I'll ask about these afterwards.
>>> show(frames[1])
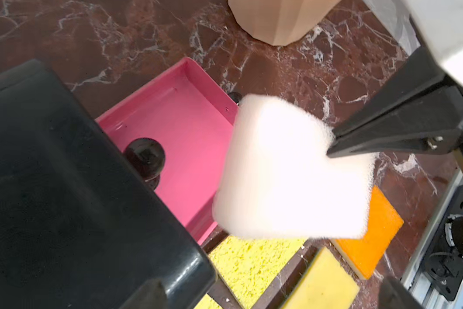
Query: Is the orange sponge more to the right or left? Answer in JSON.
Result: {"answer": "right"}
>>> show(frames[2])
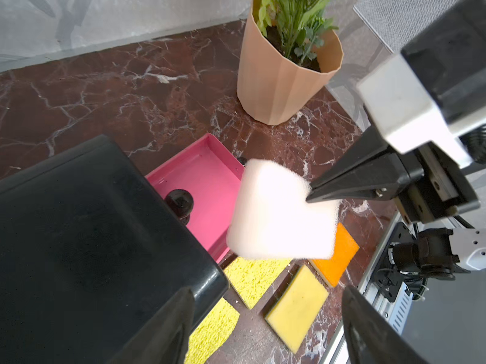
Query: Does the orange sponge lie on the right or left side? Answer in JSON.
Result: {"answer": "right"}
